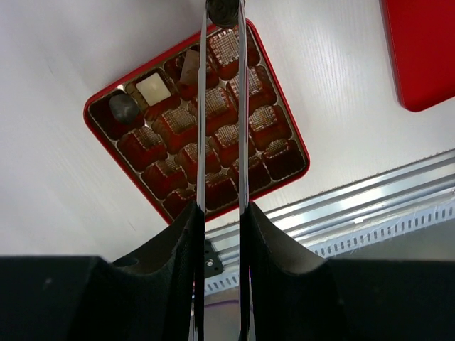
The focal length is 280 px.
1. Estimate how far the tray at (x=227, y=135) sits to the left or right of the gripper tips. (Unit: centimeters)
Right 0.4 cm.
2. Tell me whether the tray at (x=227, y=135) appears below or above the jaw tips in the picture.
Above.
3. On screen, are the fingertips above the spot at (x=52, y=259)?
Yes.
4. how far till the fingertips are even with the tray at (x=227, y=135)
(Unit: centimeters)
Approximately 15.2 cm.
